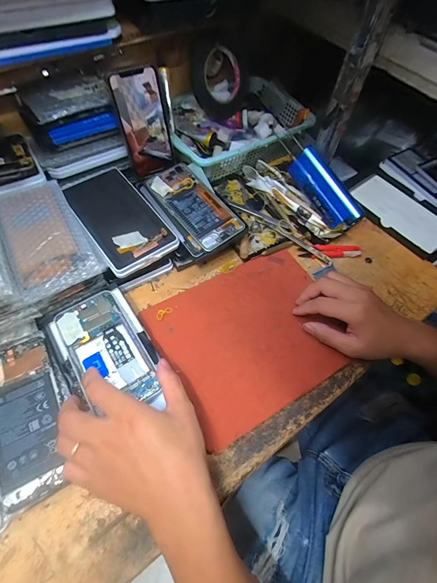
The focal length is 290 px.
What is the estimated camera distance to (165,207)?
43.8 cm

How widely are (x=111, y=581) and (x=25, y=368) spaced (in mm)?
223

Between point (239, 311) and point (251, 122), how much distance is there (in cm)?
38.7

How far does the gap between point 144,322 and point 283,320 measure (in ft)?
0.625

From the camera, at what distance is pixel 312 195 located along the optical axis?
481 millimetres

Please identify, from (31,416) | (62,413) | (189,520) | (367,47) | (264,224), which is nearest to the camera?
(189,520)

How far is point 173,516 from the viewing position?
0.754ft

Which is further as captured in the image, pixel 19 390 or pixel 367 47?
pixel 367 47

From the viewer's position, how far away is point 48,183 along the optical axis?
1.322 feet

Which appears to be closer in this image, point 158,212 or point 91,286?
point 91,286

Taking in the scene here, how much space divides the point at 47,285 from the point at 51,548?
0.257 metres

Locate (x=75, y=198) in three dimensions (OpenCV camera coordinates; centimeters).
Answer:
(-20.3, -13.2, 41.5)

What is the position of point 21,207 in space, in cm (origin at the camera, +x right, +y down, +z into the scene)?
(-25.4, -10.9, 37.8)

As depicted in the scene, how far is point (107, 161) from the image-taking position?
46.3 centimetres

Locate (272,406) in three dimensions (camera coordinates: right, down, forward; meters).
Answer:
(0.064, 0.137, 0.350)

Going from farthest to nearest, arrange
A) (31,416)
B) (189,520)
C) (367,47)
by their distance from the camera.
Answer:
(367,47)
(31,416)
(189,520)

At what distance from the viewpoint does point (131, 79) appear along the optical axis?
39.1cm

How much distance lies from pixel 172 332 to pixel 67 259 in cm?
15.6

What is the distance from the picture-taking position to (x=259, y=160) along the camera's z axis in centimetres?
53.3

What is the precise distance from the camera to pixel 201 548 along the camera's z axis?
0.743ft

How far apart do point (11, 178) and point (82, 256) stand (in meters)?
0.142

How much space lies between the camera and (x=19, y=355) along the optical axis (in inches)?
13.20
